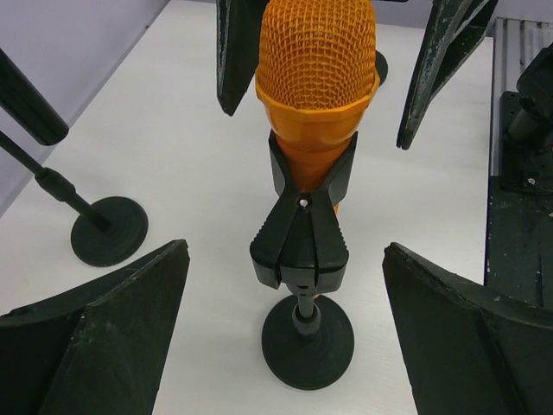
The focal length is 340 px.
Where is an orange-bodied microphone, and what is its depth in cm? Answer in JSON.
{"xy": [317, 81], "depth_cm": 11.7}
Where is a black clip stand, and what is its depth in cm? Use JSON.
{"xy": [298, 250], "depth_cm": 13.3}
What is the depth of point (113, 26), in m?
0.693
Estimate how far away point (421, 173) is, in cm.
50.8
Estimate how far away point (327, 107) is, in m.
0.122
